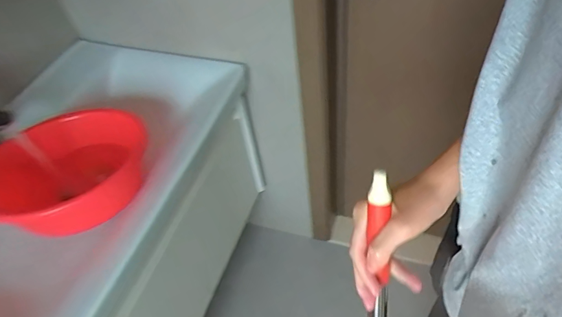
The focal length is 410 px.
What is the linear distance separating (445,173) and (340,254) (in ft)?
3.94

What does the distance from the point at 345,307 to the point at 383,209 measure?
47.56 inches

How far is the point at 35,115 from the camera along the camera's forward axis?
104.1 centimetres

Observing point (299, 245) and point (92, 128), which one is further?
point (299, 245)

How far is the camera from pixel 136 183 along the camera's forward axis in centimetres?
81.5

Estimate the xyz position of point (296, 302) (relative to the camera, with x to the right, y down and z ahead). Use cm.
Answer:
(5.8, 52.0, 149.5)

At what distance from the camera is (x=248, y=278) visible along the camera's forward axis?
1.49 metres

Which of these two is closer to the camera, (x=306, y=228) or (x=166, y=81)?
(x=166, y=81)

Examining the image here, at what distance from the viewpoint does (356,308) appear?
1.49m

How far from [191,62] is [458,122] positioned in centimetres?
109.2

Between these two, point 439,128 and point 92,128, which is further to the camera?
point 439,128

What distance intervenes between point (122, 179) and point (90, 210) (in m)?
0.07

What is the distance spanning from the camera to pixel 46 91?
3.419 ft

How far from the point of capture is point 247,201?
137.0 centimetres

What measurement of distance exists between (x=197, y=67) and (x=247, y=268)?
2.514 ft

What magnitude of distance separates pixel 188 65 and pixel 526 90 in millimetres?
915

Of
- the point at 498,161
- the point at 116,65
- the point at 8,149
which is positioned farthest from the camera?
the point at 116,65

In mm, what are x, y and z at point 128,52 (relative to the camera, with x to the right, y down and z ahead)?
(-401, -280, 1091)

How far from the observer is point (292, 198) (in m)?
1.49

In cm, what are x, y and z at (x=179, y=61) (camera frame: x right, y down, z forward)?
(-26.7, -25.6, 108.5)

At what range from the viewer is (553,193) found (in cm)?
27.1

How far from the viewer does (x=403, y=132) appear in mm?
1542

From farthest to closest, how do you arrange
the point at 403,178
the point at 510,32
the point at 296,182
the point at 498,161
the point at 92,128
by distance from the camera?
the point at 403,178
the point at 296,182
the point at 92,128
the point at 498,161
the point at 510,32
